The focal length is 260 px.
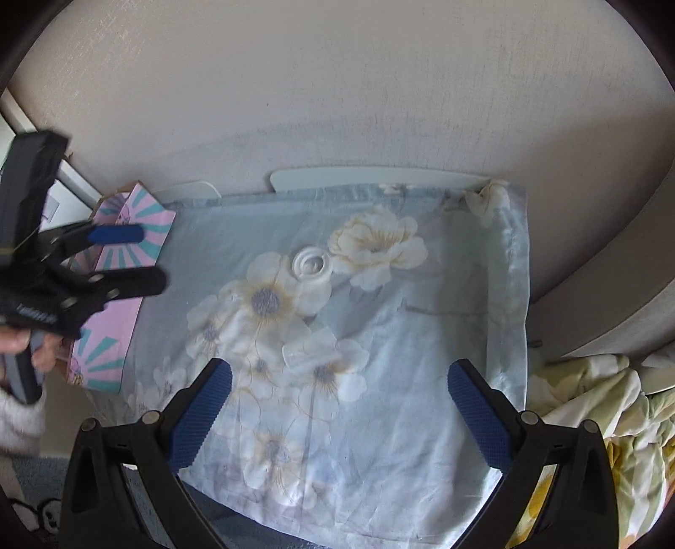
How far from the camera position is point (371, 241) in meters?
0.266

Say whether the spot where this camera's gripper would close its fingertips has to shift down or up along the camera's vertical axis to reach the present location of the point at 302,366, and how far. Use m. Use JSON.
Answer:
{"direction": "down", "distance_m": 0.043}

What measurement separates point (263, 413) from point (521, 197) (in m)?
0.340

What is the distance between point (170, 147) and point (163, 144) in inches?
0.52

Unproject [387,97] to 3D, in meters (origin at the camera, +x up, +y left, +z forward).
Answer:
(0.165, -0.046, 0.186)

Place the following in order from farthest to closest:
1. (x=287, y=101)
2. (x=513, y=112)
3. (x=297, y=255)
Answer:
(x=297, y=255)
(x=287, y=101)
(x=513, y=112)

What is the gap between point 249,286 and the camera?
0.936 ft

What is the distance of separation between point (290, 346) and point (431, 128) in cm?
25.3

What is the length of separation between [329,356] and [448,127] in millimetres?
245

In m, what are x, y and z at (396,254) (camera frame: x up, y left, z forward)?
(0.028, -0.060, 0.255)

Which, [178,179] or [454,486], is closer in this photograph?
[454,486]

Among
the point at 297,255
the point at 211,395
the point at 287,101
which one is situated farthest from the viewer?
the point at 297,255

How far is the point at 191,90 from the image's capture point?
19.0 centimetres

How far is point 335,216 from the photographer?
29.0 cm

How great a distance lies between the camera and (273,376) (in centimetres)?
24.1

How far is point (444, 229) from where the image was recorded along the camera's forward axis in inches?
9.91

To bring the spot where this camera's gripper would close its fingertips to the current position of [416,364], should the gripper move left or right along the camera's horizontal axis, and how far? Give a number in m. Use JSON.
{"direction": "right", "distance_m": 0.070}

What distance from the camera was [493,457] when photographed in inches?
2.30

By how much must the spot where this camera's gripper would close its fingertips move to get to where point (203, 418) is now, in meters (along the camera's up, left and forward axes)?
(-0.012, 0.049, -0.054)

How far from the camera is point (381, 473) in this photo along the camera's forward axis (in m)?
0.180

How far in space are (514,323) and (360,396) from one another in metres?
0.145

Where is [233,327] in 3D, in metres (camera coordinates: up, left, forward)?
(-0.050, 0.114, 0.271)

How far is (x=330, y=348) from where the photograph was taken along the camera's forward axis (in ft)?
0.788

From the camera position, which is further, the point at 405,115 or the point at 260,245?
the point at 260,245

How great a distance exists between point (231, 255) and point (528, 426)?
0.325 m

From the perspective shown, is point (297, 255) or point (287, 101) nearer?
point (287, 101)

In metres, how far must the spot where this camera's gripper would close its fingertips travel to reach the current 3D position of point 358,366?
0.107
